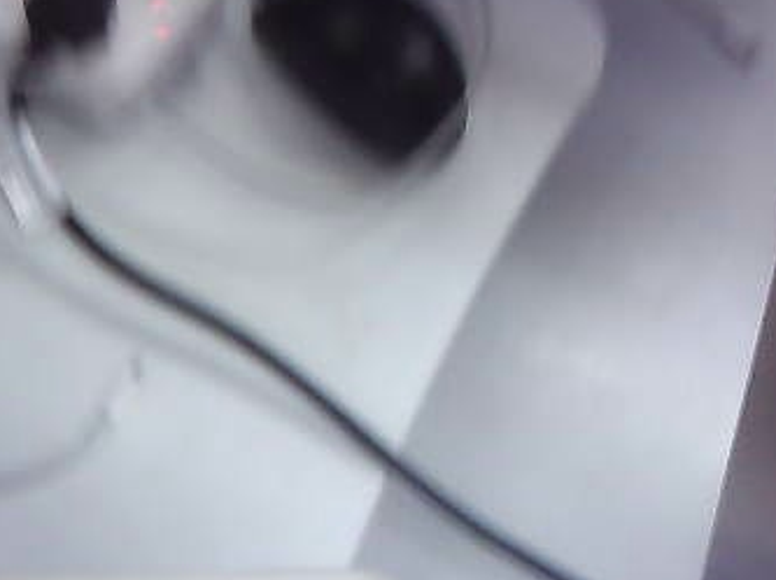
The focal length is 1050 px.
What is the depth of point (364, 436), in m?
0.403
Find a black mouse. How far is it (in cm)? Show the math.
Pixel: (353, 36)
Opposite edges: (318, 105), (425, 4)
Size in pixels = √((425 − 318)² + (105 − 4)²) = 147 px
Real size ≈ 6.1 cm
Distance from the camera = focal length × real size ÷ size in pixels = 1050 × 6.1 ÷ 147 = 43.6 cm
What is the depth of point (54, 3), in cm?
41.5
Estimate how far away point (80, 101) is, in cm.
43.6
